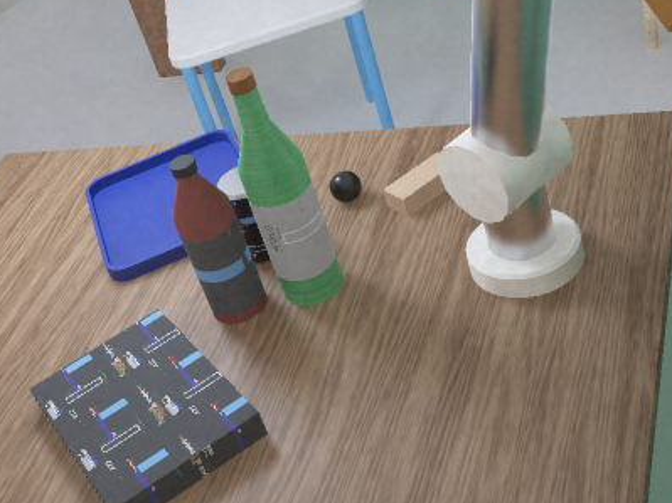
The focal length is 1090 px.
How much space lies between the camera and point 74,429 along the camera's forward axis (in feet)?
3.910

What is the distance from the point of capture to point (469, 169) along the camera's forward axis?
1148 mm

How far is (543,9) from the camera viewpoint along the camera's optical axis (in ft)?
3.291

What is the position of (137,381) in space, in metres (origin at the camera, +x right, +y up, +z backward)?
(-0.225, -0.147, -1.229)

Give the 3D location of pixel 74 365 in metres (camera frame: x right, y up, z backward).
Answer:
(-0.308, -0.136, -1.280)

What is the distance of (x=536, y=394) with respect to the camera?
1112 millimetres

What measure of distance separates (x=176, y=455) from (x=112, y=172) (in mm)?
644

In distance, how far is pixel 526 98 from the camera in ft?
3.526

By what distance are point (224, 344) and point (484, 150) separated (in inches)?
15.43

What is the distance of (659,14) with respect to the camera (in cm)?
91.8

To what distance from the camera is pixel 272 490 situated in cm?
110.0

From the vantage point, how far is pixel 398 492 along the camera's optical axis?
1.059 meters

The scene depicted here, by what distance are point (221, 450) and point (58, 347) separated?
1.136 ft

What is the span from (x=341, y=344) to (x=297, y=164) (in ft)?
0.689

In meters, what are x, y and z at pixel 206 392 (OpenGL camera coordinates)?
(-0.141, -0.154, -1.185)

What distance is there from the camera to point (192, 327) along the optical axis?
1.336 meters
